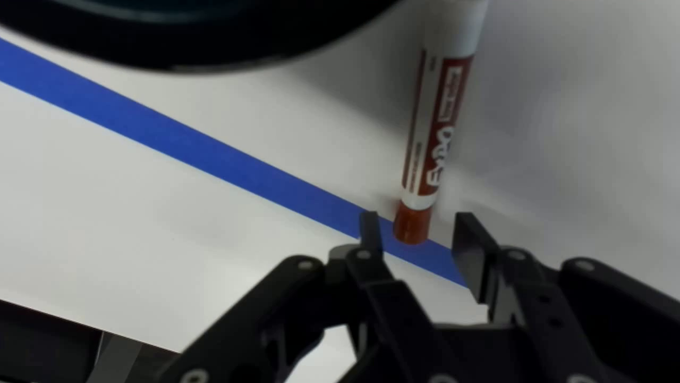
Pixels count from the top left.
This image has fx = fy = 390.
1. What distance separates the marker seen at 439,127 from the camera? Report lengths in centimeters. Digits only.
14.3
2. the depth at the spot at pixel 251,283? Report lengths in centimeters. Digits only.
26.3
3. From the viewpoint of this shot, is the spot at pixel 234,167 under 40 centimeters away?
Yes.
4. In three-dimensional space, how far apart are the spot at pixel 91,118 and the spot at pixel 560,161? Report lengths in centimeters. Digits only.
21.5
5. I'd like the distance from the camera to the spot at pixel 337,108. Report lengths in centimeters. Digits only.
16.6
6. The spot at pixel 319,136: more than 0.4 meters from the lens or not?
No.
